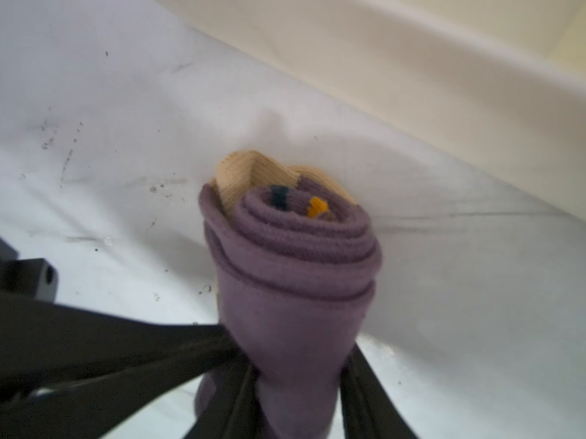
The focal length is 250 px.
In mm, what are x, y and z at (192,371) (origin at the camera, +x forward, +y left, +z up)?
(82, 32, -46)

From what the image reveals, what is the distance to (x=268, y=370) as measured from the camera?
7.6 centimetres

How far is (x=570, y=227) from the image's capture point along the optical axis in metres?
0.078

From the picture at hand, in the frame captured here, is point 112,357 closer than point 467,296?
Yes

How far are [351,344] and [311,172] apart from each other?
6.0 cm

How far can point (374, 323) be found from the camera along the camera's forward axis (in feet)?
0.352

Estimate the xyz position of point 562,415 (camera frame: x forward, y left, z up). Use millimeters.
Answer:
(89, -97, -66)

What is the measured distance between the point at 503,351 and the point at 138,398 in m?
0.123

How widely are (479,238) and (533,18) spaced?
0.066 m

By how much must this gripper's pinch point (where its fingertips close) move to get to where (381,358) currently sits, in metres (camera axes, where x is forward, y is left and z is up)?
(0.013, -0.038, -0.010)

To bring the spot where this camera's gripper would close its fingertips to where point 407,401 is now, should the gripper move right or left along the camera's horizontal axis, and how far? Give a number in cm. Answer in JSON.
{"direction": "right", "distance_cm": 4.8}

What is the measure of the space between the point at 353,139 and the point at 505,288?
7.5cm

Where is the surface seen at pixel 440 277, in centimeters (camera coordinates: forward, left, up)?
(9.5, -5.7, -2.1)

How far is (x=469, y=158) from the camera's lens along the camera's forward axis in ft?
0.274

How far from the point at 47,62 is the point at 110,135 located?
0.064 m

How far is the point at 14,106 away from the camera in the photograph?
0.165m

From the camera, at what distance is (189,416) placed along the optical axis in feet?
0.515

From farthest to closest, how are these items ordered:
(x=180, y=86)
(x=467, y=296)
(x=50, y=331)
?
1. (x=180, y=86)
2. (x=467, y=296)
3. (x=50, y=331)

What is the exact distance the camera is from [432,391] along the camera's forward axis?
4.09 inches

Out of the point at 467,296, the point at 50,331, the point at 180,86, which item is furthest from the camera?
the point at 180,86

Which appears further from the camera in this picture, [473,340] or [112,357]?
[473,340]

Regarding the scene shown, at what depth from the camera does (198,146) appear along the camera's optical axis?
121mm

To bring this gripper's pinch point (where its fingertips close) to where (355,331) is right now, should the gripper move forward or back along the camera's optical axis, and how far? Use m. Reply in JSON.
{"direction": "back", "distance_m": 0.022}

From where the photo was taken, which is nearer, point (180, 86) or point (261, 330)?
point (261, 330)

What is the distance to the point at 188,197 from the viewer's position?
129 mm

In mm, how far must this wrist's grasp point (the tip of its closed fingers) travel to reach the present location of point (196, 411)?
55

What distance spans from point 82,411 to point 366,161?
109 mm
